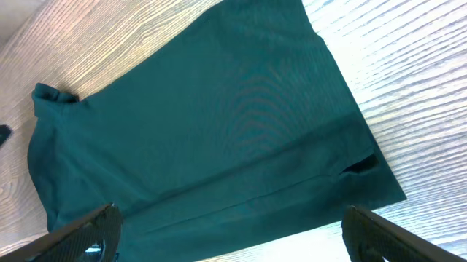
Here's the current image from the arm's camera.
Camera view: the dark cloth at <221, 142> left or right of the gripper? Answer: left
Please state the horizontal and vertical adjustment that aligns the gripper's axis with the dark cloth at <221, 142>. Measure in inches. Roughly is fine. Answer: left 1, then down 3
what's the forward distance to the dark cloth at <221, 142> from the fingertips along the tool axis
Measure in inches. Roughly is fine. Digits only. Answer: 8
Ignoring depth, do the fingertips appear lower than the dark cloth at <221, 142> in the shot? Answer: yes
